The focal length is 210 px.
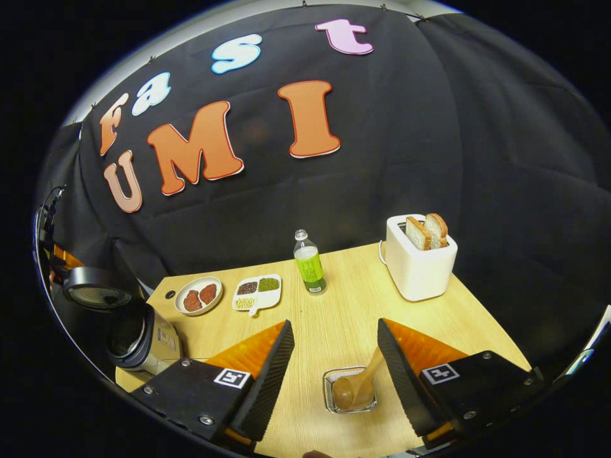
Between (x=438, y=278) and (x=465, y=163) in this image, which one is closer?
(x=438, y=278)

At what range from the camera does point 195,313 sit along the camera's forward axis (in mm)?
512

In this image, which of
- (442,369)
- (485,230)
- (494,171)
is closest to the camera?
(442,369)

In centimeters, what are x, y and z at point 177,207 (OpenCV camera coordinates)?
(-50.2, -9.8, 68.1)

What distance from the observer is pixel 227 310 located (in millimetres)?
530

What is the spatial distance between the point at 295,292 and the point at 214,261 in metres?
0.43

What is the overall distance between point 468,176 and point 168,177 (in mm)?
1137

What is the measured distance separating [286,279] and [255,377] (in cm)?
56.5

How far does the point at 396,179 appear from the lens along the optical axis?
0.63 metres

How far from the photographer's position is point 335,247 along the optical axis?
751mm

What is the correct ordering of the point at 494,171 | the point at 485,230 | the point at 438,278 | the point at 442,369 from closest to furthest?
the point at 442,369, the point at 438,278, the point at 494,171, the point at 485,230

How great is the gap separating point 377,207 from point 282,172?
0.35 m

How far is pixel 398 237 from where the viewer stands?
43.7 centimetres

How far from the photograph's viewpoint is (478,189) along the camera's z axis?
54.0 cm

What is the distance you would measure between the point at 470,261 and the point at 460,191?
33.9 centimetres

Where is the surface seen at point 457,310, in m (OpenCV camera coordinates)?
(0.345, 0.214, 0.337)

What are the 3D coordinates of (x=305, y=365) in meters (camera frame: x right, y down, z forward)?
(-0.010, 0.307, 0.322)

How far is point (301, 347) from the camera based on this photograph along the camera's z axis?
37.1 cm

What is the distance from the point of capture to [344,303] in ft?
1.56

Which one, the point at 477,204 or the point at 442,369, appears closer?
the point at 442,369

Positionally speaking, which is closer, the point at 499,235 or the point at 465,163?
the point at 499,235

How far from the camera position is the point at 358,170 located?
0.62 meters

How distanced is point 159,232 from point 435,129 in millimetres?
1195
